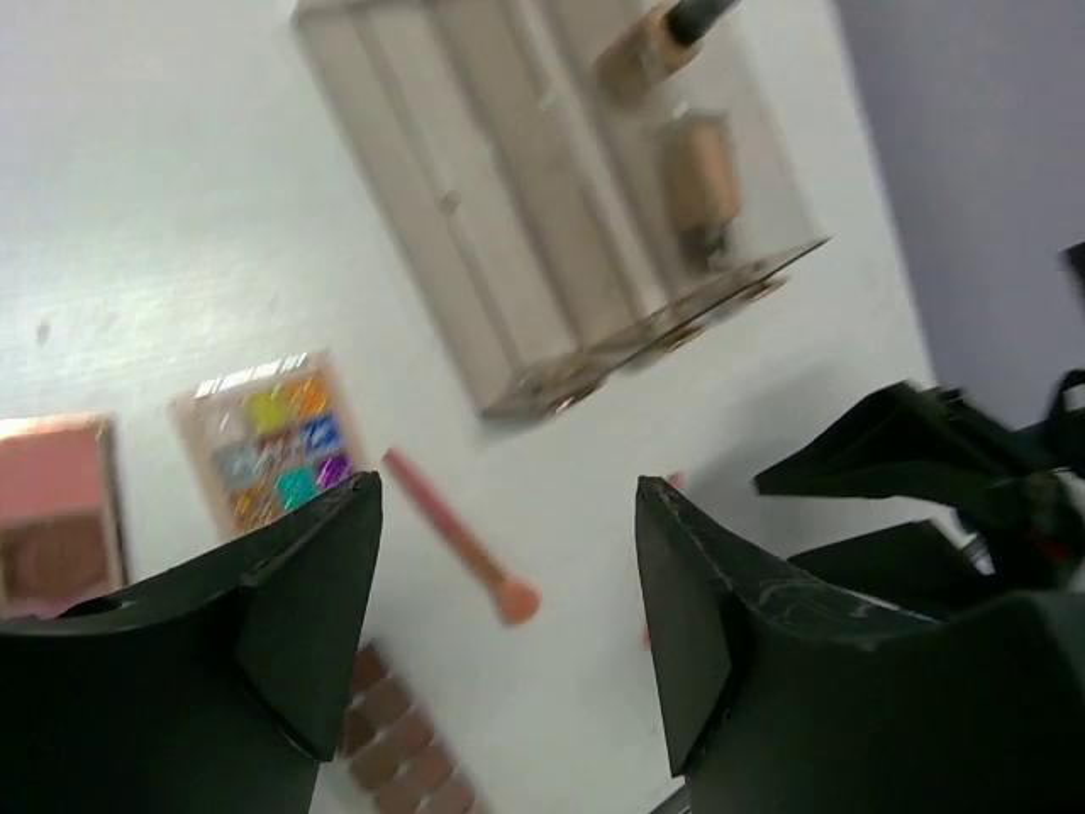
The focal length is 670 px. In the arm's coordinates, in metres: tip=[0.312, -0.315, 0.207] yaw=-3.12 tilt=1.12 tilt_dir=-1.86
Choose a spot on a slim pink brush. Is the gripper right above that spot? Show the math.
Slim pink brush: at (517, 601)
Where the gripper would land: (302, 499)
Gap right in the image ≈ 0.112 m
Gap up in the image ≈ -0.051 m
Image right, in the arm's axes = (cos(yaw), sin(yaw)) = (cos(-3.12), sin(-3.12)) = (-1.000, -0.022)
Image up, in the arm's axes = (-sin(yaw), cos(yaw)) = (0.022, -1.000)
Move = gap right × image right + gap up × image up = 0.112 × (-1.000, -0.022) + (-0.051) × (0.022, -1.000) = (-0.113, 0.049) m
Target = tip + move = (0.312, -0.315) + (-0.113, 0.049) = (0.199, -0.266) m
Distance to move = √((-0.113)² + 0.049²) = 0.123 m
Lined up (within 0.02 m)? 0.123 ≥ 0.02, so no
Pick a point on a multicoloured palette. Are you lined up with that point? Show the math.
Multicoloured palette: at (273, 441)
Where the gripper would land: (302, 499)
Gap right in the image ≈ -0.015 m
Gap up in the image ≈ 0.026 m
Image right, in the arm's axes = (cos(yaw), sin(yaw)) = (cos(-3.12), sin(-3.12)) = (-1.000, -0.022)
Image up, in the arm's axes = (-sin(yaw), cos(yaw)) = (0.022, -1.000)
Move = gap right × image right + gap up × image up = -0.015 × (-1.000, -0.022) + 0.026 × (0.022, -1.000) = (0.016, -0.026) m
Target = tip + move = (0.312, -0.315) + (0.016, -0.026) = (0.328, -0.341) m
Distance to move = √(0.016² + (-0.026)²) = 0.031 m
Lined up (within 0.02 m)? 0.031 ≥ 0.02, so no
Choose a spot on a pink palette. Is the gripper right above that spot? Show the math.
Pink palette: at (61, 558)
Where the gripper would land: (302, 499)
Gap right in the image ≈ -0.092 m
Gap up in the image ≈ -0.024 m
Image right, in the arm's axes = (cos(yaw), sin(yaw)) = (cos(-3.12), sin(-3.12)) = (-1.000, -0.022)
Image up, in the arm's axes = (-sin(yaw), cos(yaw)) = (0.022, -1.000)
Move = gap right × image right + gap up × image up = -0.092 × (-1.000, -0.022) + (-0.024) × (0.022, -1.000) = (0.091, 0.026) m
Target = tip + move = (0.312, -0.315) + (0.091, 0.026) = (0.403, -0.289) m
Distance to move = √(0.091² + 0.026²) = 0.095 m
Lined up (within 0.02 m)? 0.095 ≥ 0.02, so no
